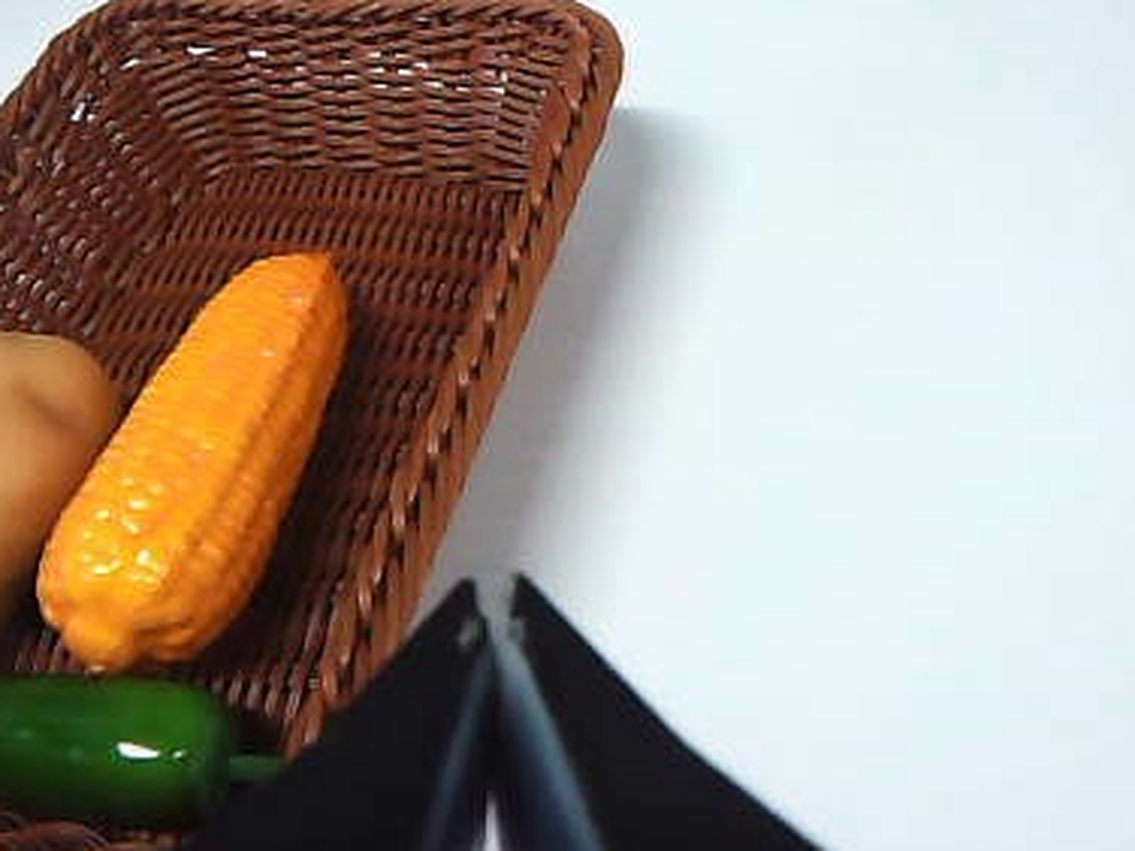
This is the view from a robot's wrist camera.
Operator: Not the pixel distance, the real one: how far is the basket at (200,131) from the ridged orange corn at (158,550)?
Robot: 8.2 inches
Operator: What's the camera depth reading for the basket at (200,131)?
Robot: 18.6 inches
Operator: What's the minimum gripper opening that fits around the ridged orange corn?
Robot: 1.7 inches
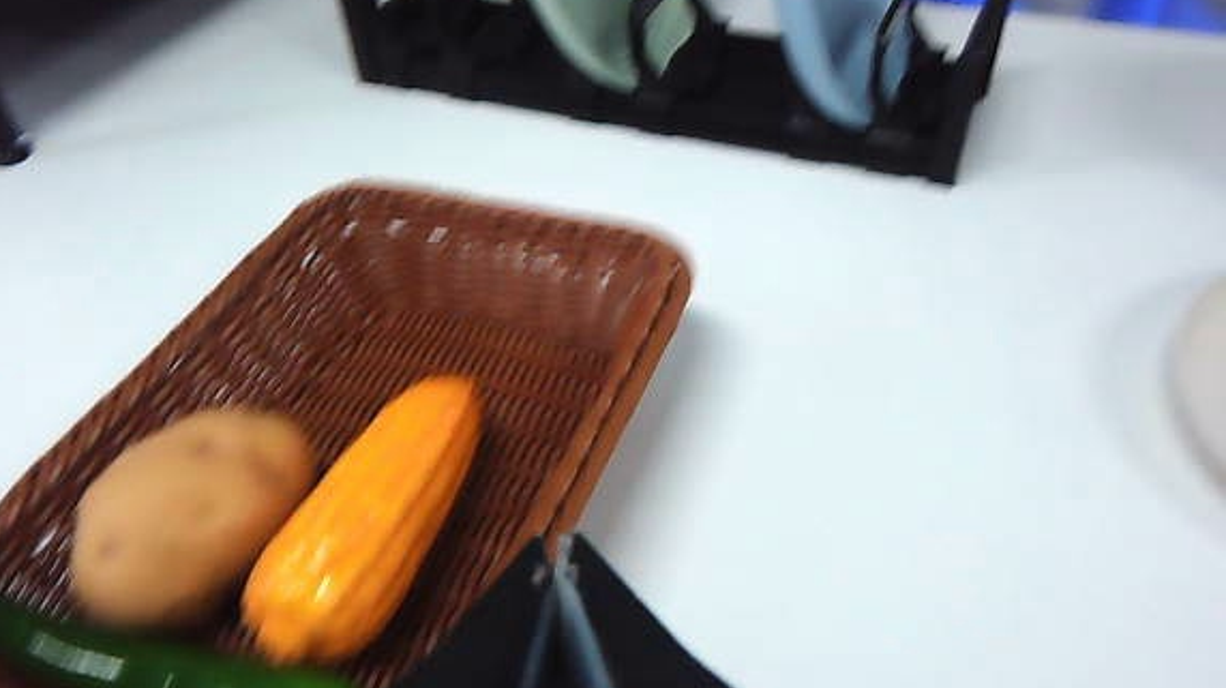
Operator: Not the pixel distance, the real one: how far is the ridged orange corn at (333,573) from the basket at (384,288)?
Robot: 8.0 inches
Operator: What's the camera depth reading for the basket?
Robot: 19.0 inches
